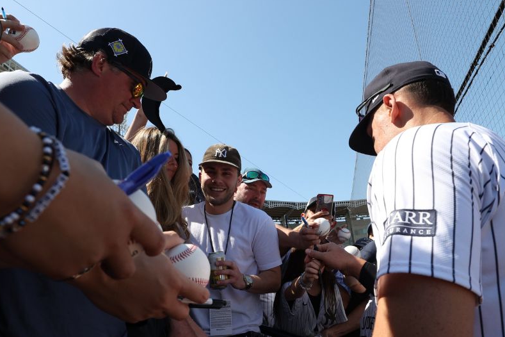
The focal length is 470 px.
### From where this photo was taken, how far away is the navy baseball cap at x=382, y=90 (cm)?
~80.7 centimetres

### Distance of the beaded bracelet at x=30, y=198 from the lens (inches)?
~12.0 inches

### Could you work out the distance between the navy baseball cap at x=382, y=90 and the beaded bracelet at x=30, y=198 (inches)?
~25.5 inches

